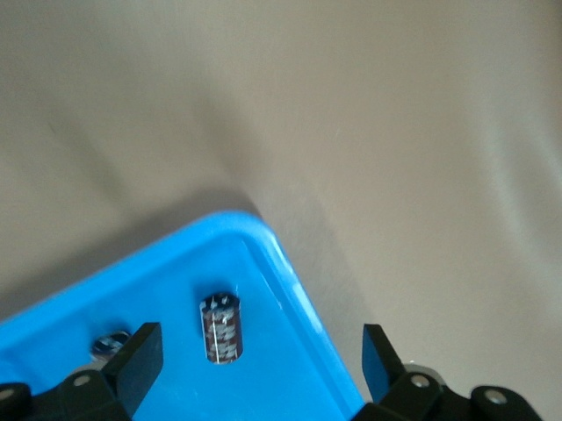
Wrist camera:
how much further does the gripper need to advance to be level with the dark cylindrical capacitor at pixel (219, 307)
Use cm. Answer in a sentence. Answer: The approach depth from the fingertips to the dark cylindrical capacitor at pixel (219, 307) is about 8.6 cm.
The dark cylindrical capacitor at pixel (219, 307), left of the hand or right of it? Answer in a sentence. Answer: Horizontally, the dark cylindrical capacitor at pixel (219, 307) is offset from the gripper to the left.
